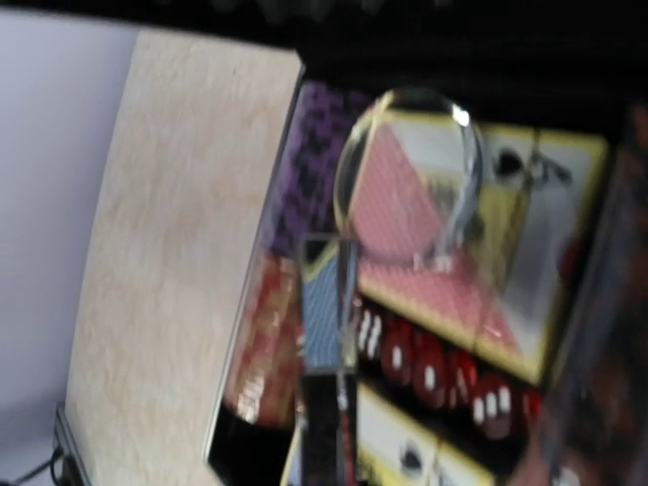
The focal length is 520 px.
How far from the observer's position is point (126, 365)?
46.6 centimetres

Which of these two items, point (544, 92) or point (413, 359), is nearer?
point (544, 92)

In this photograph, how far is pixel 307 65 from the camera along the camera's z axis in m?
0.220

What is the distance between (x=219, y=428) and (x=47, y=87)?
556mm

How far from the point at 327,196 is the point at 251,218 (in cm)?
12.1

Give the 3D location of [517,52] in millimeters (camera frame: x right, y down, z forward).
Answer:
(56, -53, 134)

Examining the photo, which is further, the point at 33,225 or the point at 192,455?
the point at 33,225

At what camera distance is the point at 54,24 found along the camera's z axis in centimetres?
59.6

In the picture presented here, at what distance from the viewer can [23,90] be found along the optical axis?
59.2 centimetres

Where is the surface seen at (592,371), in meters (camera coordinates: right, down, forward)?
(0.059, 0.028, 0.102)

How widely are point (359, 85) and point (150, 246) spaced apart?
316mm

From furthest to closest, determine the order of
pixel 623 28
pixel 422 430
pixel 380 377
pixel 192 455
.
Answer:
pixel 192 455 > pixel 380 377 > pixel 422 430 > pixel 623 28

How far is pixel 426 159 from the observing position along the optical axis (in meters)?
0.166

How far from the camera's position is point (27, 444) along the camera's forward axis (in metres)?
0.674

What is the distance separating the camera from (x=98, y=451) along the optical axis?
20.14 inches

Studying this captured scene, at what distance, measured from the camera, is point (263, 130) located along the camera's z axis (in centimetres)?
31.7

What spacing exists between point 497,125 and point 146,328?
36.7 centimetres

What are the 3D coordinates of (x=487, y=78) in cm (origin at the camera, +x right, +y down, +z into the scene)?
(5.0, -4.9, 14.5)

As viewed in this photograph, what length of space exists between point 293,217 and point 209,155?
0.196 m

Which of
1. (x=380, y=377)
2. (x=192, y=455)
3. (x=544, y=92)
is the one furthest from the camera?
(x=192, y=455)

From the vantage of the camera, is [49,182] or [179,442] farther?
[49,182]

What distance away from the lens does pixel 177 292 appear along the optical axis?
387 millimetres

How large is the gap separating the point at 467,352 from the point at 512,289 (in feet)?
0.092
